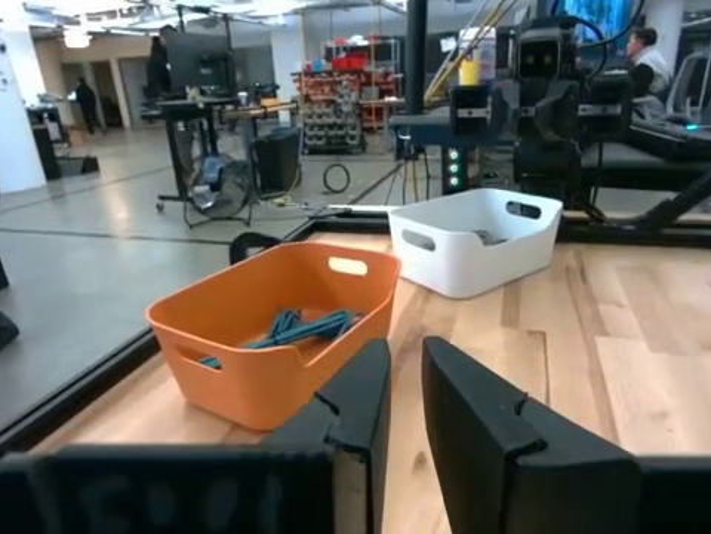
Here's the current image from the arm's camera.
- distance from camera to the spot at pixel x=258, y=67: 4.18 m
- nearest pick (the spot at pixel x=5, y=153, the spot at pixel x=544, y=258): The spot at pixel x=544, y=258
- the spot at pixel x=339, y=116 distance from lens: 4.16 m
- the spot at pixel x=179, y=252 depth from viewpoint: 2.56 m
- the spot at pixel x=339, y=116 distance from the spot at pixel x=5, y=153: 2.58 m
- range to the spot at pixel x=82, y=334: 1.96 m
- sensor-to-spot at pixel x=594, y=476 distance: 0.04 m
